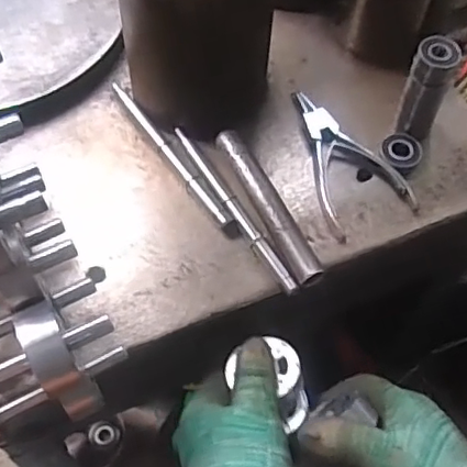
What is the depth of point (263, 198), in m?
0.481
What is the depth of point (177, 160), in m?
0.507
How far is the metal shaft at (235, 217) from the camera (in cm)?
48.9
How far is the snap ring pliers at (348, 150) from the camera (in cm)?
51.8
